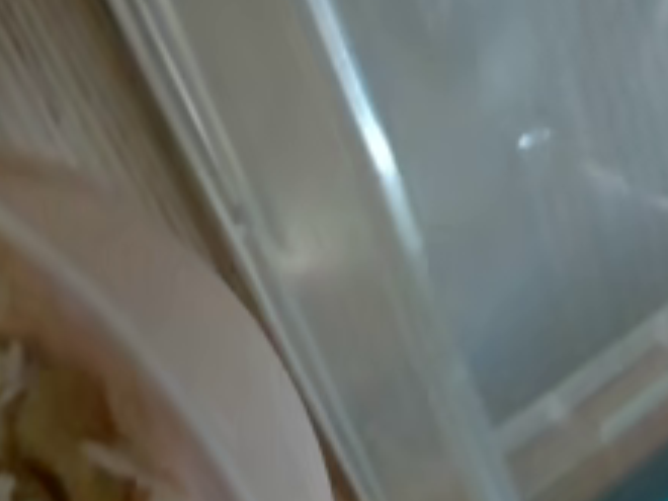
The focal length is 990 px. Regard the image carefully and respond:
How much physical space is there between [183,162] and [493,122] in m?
0.087

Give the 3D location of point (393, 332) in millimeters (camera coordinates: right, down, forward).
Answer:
(16, 22, 263)

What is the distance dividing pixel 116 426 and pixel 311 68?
0.461 ft

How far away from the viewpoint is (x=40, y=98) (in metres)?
0.207

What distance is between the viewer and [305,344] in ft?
0.825

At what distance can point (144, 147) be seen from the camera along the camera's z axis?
22.0 cm

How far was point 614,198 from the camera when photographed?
11.51 inches

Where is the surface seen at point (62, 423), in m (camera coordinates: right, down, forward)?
(-0.031, 0.020, 0.110)

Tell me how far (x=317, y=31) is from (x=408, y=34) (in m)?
0.025

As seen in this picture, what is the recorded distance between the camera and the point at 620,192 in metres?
0.293

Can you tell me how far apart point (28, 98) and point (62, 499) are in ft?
0.387

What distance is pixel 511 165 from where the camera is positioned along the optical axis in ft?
0.889

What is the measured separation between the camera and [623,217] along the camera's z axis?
29.6cm

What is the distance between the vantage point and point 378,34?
241 mm

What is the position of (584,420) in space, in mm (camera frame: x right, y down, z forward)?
(79, 54, 309)

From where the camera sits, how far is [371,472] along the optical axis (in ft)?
0.880
